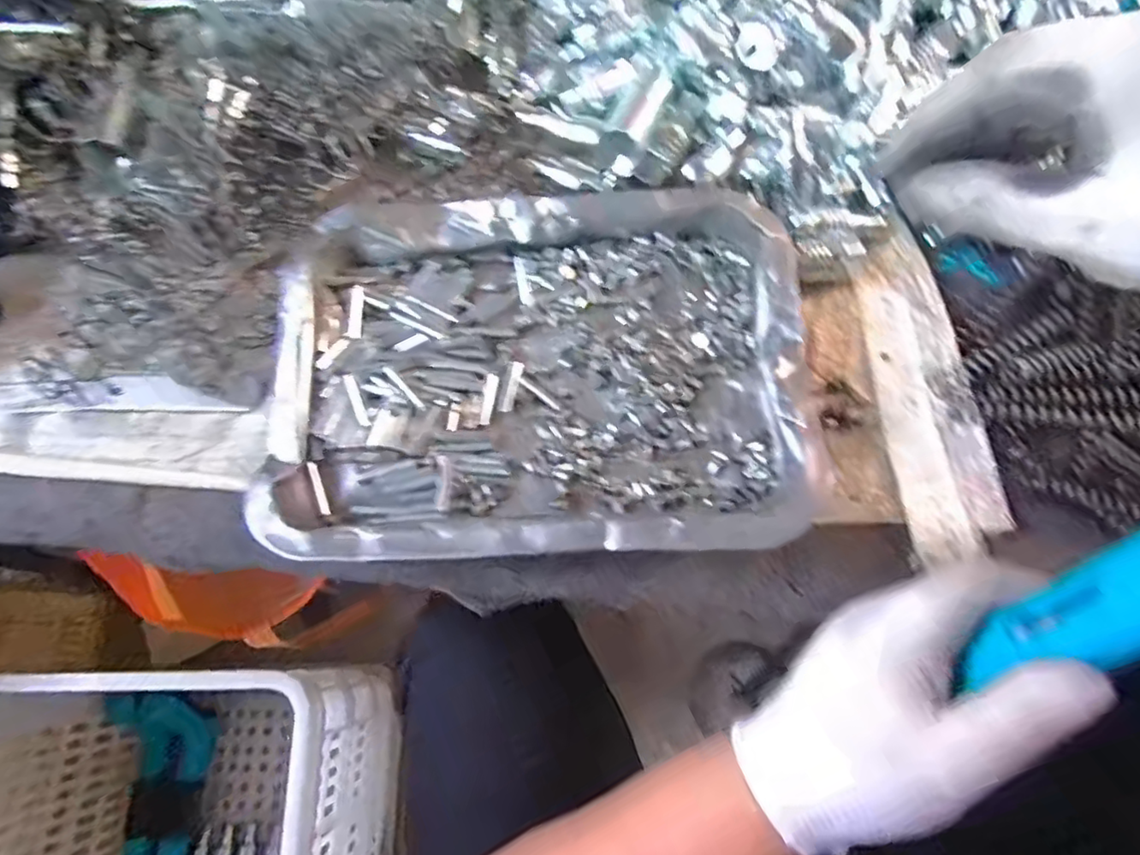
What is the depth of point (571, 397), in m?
0.28
